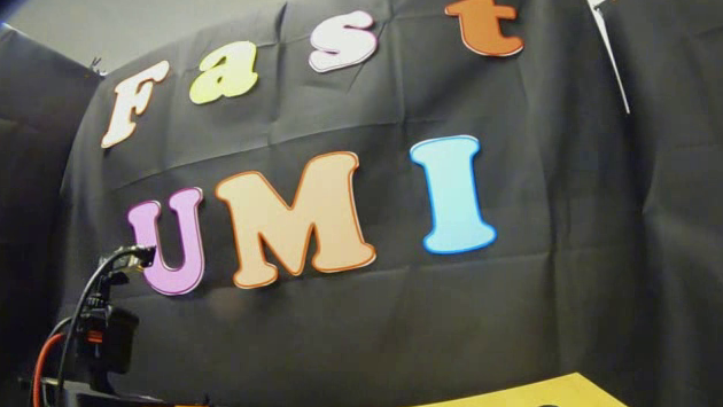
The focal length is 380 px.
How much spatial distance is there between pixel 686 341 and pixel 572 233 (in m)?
0.399

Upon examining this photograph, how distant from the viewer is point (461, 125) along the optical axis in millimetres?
857

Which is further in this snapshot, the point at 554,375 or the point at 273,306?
the point at 273,306

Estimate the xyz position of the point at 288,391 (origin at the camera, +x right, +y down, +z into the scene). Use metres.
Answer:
(-0.197, 0.489, 0.795)

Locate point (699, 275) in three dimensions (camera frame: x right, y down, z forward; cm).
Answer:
(70.6, 11.9, 55.7)

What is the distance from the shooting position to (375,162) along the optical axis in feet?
2.860

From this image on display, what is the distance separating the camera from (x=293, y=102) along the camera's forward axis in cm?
95.5

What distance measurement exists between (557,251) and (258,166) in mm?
738

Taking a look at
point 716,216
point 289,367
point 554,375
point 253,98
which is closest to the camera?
point 716,216

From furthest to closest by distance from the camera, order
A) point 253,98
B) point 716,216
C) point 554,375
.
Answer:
1. point 253,98
2. point 554,375
3. point 716,216

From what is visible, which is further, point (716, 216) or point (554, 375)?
point (554, 375)

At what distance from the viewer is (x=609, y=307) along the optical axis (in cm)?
69.4

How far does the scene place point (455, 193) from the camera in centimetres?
82.0

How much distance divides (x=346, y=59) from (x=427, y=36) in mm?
219

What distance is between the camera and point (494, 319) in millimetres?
733

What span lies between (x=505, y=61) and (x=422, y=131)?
318mm

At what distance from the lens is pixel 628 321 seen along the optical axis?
678mm

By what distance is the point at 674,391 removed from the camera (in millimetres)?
546

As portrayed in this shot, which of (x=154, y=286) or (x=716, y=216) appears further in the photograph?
(x=154, y=286)

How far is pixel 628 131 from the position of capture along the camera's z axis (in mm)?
797

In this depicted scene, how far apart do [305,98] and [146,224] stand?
55.4cm

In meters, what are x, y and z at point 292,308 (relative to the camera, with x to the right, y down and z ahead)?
(-0.166, 0.264, 0.838)

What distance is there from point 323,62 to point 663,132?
0.867 m
